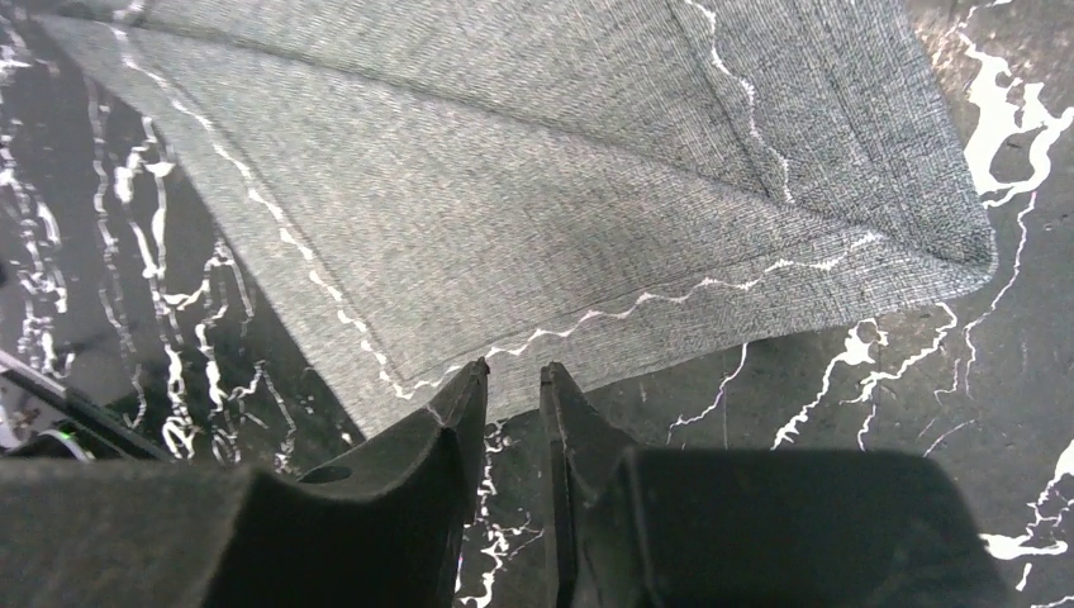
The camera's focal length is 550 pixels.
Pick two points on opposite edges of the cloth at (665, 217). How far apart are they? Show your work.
Actual span ≈ 28.2 cm
Edge pixels: (217, 217), (985, 217)
Span in the image = 985 - 217 = 768 px
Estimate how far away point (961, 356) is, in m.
0.161
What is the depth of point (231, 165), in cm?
23.6
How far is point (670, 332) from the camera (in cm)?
19.4
